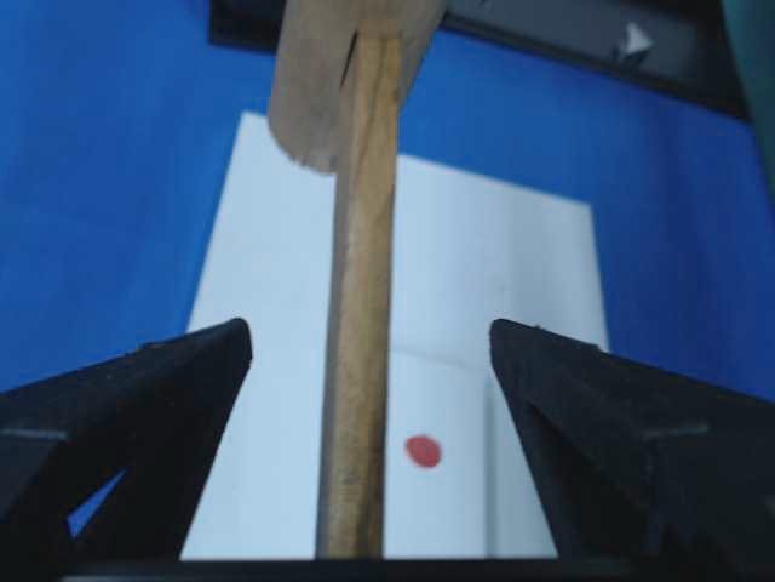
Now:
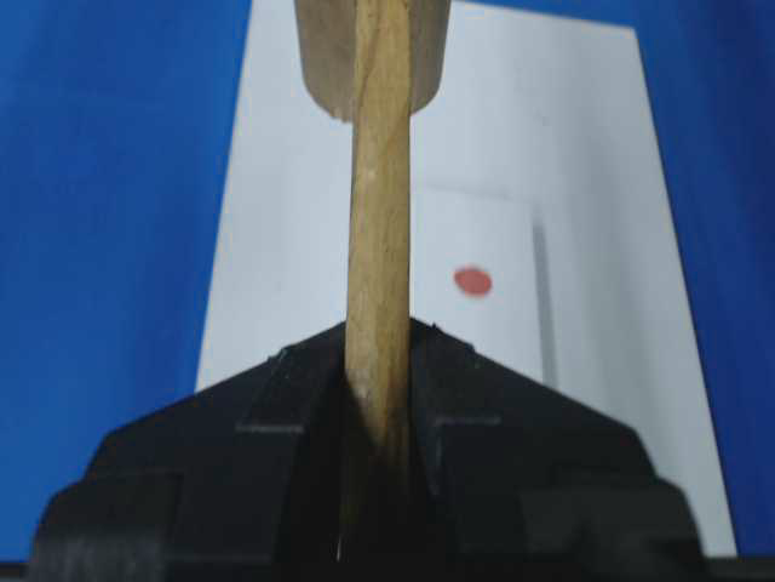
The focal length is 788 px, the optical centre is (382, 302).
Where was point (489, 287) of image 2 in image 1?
[439, 460]
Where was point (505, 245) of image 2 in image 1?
[457, 416]
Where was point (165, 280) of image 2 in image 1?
hidden
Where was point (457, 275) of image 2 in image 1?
[408, 443]
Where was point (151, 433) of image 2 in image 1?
on the gripper
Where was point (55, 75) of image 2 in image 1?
[29, 199]
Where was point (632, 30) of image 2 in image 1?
[589, 207]
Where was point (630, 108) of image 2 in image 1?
[581, 282]
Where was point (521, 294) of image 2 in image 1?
[469, 468]
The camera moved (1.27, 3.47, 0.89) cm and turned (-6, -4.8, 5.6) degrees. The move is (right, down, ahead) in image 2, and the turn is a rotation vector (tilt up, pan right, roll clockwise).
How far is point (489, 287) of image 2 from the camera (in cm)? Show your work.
Same point in image 1: (439, 460)
Lens distortion: small
Corrected for the turn = (439, 460) rotated by (6, 4.8, -5.6) degrees = (516, 367)
Parallax in y = 367 − 287 = 80 px
Pixels from centre = 367 − 302 = 65 px
Depth = (focal length × move down − pixels from centre × move ahead) / parallax = (788 × 3.47 − 65 × 0.89) / 80 = (2734.36 − 57.85) / 80 = 2676.51 / 80 = 33.5 cm
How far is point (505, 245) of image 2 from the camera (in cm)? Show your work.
Same point in image 1: (457, 416)
Lens distortion: small
Corrected for the turn = (457, 416) rotated by (6, 4.8, -5.6) degrees = (530, 323)
Parallax in y = 323 − 245 = 78 px
Pixels from centre = 323 − 302 = 21 px
Depth = (focal length × move down − pixels from centre × move ahead) / parallax = (788 × 3.47 − 21 × 0.89) / 78 = (2734.36 − 18.69) / 78 = 2715.67 / 78 = 34.8 cm
